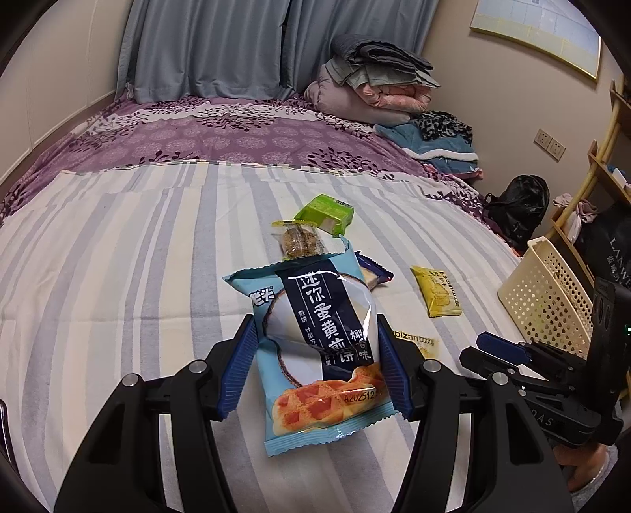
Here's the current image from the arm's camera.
Can you tell if point (448, 120) is more than 58 cm away from the camera?
(1) Yes
(2) No
1
Please report the distance between the lens and point (420, 222).
(1) 42 cm
(2) 84 cm
(3) 168 cm
1
What's the range from the camera to point (379, 356)?
(1) 38 cm
(2) 10 cm
(3) 16 cm
(4) 24 cm
2
Tell me if point (506, 323) is farther away than point (488, 153).
(1) Yes
(2) No
2
